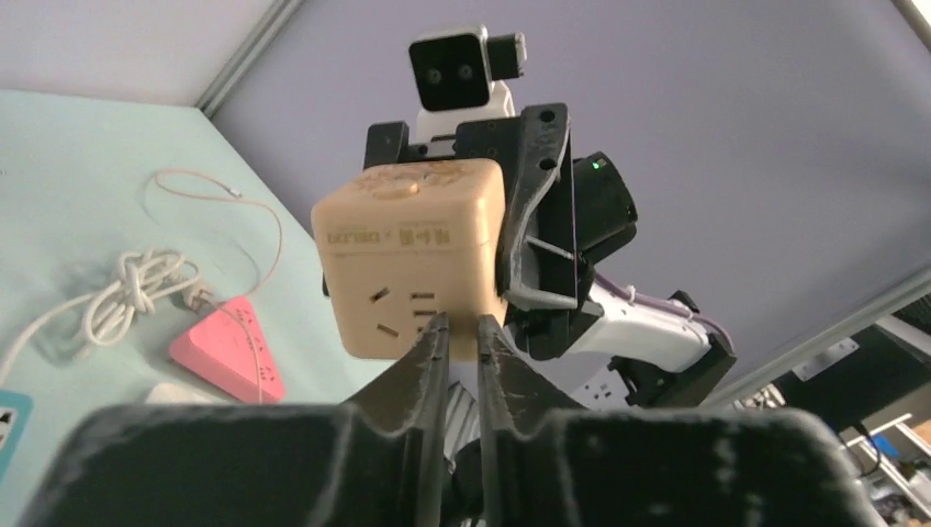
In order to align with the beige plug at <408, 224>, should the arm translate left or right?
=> Left
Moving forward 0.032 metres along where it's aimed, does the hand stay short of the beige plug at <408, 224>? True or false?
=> False
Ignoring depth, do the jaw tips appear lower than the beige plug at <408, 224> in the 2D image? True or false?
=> True
